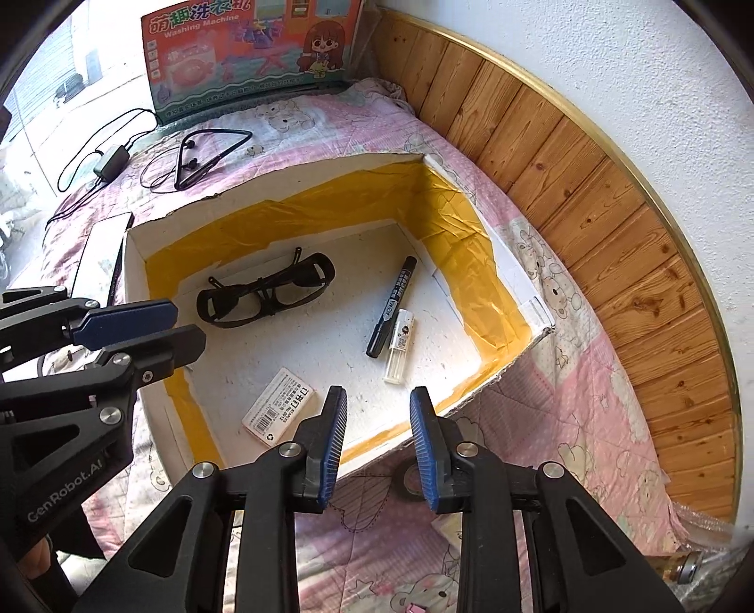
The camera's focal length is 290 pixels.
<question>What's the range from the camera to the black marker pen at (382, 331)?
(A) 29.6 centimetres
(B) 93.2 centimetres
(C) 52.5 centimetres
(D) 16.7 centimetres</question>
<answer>A</answer>
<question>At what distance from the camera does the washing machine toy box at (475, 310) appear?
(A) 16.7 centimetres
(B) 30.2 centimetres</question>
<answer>B</answer>
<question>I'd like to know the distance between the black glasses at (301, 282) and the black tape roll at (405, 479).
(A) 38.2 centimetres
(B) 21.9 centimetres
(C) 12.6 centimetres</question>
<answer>B</answer>
